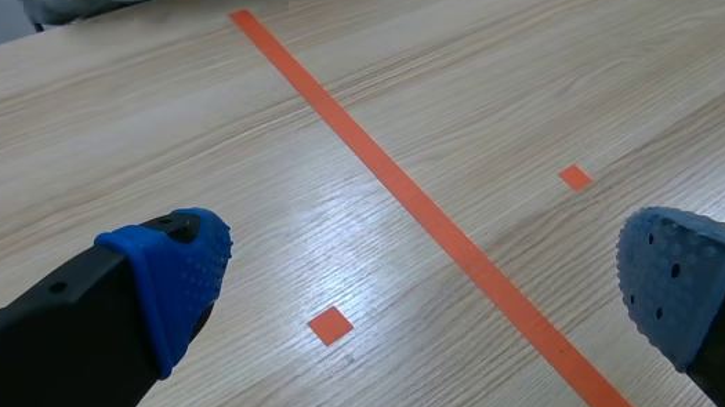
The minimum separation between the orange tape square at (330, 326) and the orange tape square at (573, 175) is 19.2 cm.
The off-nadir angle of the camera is 37 deg.
